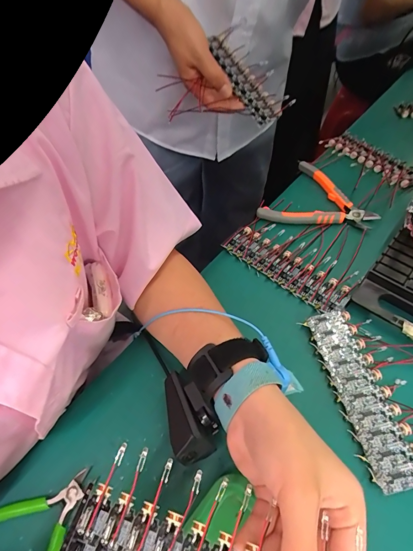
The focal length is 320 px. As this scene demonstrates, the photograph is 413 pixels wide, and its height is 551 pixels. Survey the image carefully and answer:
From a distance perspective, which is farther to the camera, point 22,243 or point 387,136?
point 387,136

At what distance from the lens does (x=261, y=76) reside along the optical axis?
46.1 centimetres

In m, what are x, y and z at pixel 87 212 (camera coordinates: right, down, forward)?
(-0.091, -0.048, 0.239)

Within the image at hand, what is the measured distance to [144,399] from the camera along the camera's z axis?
306 millimetres

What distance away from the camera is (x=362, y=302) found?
1.099ft

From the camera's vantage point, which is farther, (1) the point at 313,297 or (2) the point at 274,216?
(2) the point at 274,216

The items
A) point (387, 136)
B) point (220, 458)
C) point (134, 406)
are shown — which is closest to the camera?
point (220, 458)

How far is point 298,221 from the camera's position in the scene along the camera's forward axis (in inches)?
16.87

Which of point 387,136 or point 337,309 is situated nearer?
point 337,309

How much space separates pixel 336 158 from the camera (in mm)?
514

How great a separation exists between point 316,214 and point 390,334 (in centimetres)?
18.2

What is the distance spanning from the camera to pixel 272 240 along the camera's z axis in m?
0.404

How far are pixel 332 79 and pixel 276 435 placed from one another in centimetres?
177.4

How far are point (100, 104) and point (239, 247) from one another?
235 mm

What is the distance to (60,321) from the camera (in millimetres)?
218

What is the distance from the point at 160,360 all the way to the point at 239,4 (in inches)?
18.85

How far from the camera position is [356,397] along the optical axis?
0.937 feet

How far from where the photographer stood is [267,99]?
46.0 cm

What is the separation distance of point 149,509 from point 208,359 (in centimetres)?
9.7

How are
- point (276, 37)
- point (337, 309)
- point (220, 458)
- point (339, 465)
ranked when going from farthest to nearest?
point (276, 37) > point (337, 309) > point (220, 458) > point (339, 465)

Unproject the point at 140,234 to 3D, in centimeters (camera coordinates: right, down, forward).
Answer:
(-5.7, -3.5, 27.2)

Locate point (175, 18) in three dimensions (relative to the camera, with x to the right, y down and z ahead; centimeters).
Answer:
(-3.7, -30.6, 37.4)
